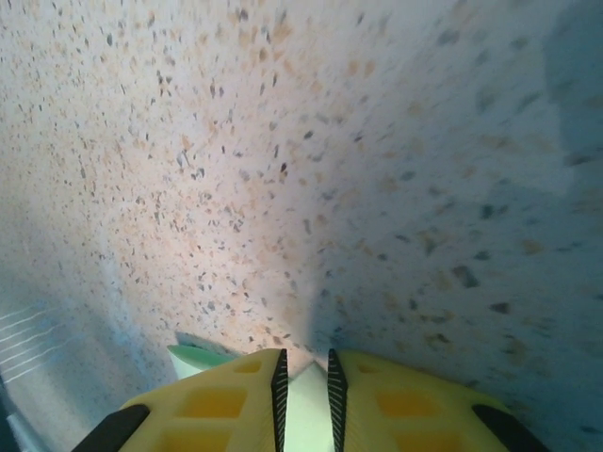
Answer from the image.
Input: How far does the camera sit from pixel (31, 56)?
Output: Pixel (31, 56) sits about 0.153 meters away.
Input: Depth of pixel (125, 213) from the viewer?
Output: Roughly 0.142 meters from the viewpoint.
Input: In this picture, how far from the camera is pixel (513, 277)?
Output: Close to 0.062 meters.
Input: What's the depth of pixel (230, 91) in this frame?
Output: The camera is 0.090 meters from pixel (230, 91).
